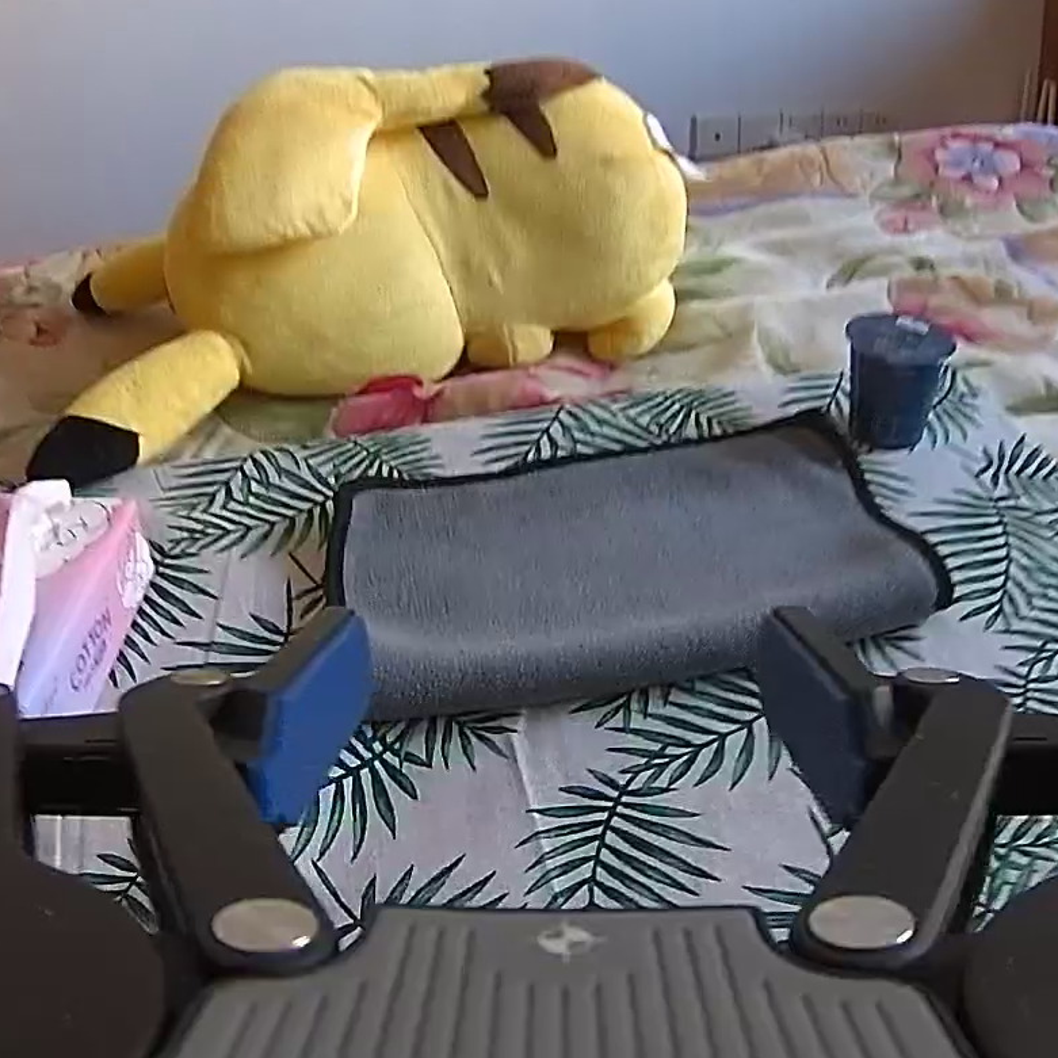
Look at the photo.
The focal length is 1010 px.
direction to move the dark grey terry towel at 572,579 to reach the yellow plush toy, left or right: left
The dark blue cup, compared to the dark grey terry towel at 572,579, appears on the right side in the image.
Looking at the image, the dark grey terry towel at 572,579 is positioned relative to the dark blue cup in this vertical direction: down.
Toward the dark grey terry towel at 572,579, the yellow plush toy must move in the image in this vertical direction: down.
